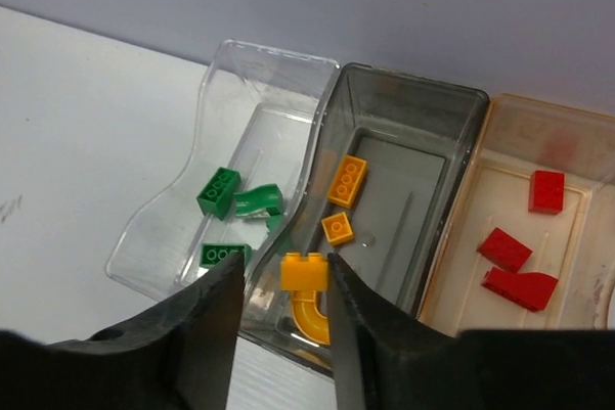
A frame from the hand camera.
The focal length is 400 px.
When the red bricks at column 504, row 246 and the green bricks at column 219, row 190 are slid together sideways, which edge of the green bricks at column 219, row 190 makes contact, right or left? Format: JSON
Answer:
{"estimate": "right"}
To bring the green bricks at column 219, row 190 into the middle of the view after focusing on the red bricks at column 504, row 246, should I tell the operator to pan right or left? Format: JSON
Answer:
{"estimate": "left"}
